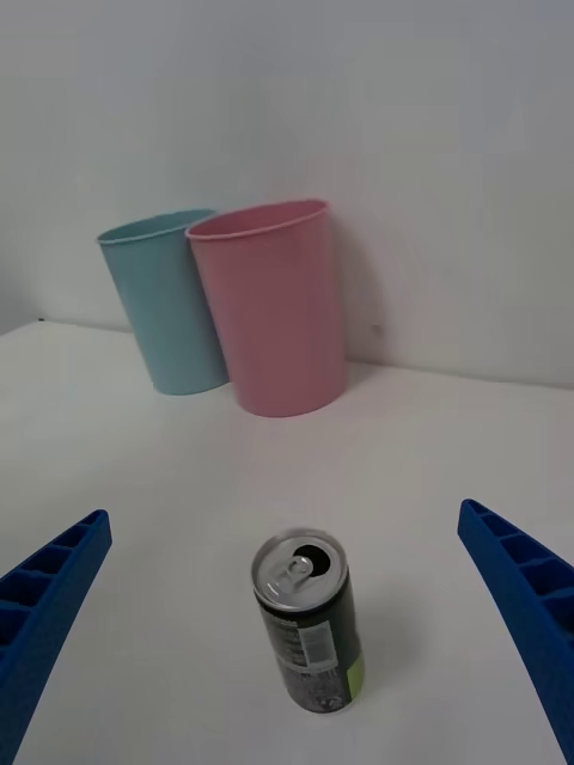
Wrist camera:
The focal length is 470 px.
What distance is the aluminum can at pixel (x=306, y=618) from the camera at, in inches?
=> About 9.1 inches
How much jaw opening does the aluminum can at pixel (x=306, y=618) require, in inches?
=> About 1.9 inches
